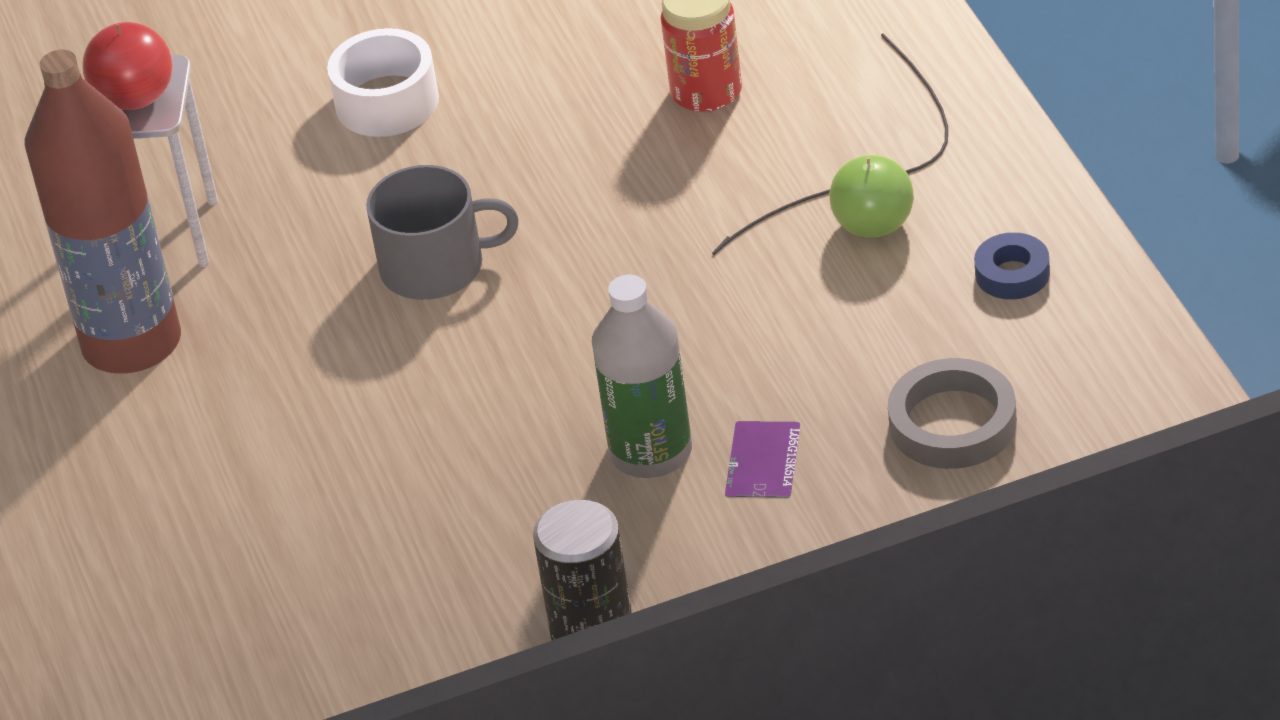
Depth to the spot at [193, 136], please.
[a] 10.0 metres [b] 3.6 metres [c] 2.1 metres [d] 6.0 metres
b
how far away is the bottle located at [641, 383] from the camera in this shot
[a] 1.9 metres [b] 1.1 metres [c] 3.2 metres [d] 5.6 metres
c
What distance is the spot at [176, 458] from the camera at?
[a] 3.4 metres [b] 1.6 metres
a
